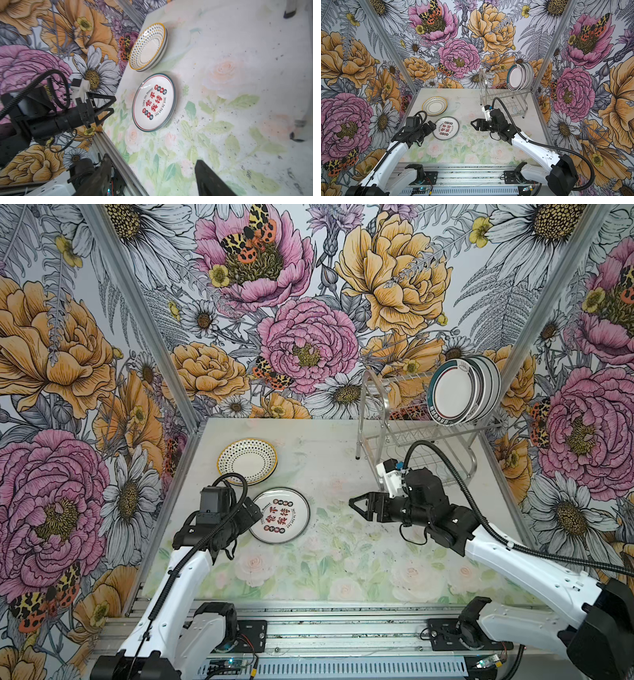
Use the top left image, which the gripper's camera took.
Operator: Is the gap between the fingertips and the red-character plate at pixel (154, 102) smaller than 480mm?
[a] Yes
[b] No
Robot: a
